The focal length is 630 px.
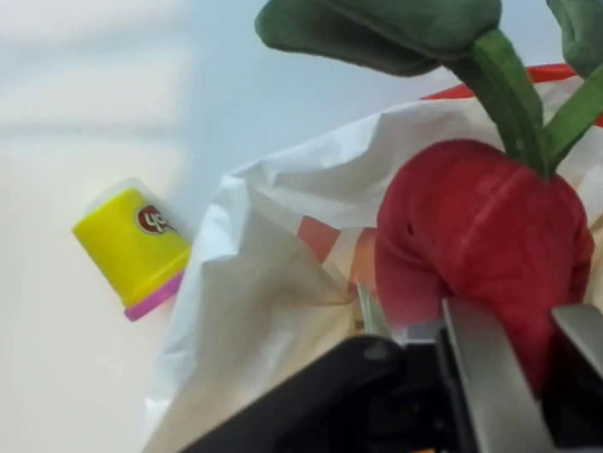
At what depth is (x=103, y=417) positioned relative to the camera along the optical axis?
0.401m

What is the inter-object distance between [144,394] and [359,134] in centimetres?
20.9

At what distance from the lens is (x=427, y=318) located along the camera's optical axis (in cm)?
14.9

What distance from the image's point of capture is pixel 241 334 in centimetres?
28.4

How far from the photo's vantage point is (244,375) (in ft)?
0.939

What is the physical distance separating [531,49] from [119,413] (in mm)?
318

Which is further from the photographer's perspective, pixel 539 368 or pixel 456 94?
pixel 456 94

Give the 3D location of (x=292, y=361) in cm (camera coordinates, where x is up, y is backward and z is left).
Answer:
(-6.4, -30.3, 0.4)

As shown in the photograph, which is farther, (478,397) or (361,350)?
(361,350)

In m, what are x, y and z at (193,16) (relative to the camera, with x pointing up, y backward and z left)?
(0.103, -0.318, 0.053)

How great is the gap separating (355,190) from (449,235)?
18.3cm

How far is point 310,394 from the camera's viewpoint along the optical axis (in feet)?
0.341

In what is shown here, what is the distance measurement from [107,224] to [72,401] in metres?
0.138

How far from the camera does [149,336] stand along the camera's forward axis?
38.0cm

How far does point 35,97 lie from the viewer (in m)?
0.337

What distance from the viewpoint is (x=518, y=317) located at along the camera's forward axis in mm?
123

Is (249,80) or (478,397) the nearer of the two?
(478,397)

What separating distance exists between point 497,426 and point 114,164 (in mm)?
294

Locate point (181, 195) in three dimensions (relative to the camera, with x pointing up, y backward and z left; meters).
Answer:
(0.017, -0.349, 0.064)

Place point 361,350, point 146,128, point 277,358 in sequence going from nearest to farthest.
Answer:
point 361,350
point 277,358
point 146,128

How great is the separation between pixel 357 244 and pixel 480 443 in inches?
9.19

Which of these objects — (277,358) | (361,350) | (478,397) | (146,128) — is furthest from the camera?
(146,128)

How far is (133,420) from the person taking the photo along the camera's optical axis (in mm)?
401
